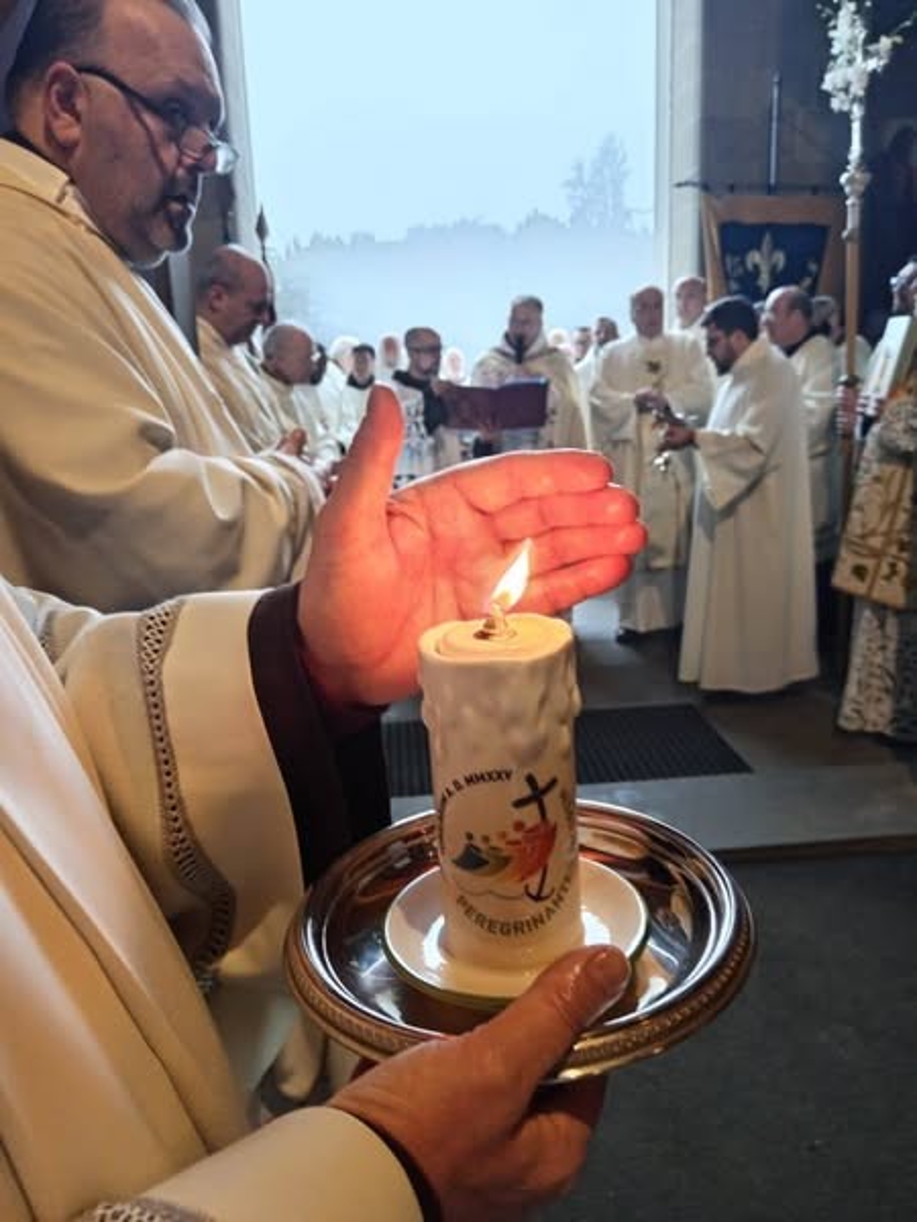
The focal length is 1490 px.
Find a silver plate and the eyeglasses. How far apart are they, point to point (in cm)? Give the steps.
Silver plate: at (626, 1033), depth ≈ 71.9 cm
Eyeglasses: at (174, 125), depth ≈ 106.6 cm
Gap across the image ≈ 61.9 cm
Depth gap = 106.6 − 71.9 = 34.7 cm
Distance = √(gap across the image² + depth gap²) = √(61.9² + 34.7²) = 71.0 cm
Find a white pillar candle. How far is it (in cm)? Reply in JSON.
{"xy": [506, 789], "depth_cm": 74.4}
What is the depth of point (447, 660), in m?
0.738
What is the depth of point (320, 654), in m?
0.822
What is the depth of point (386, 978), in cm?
75.9
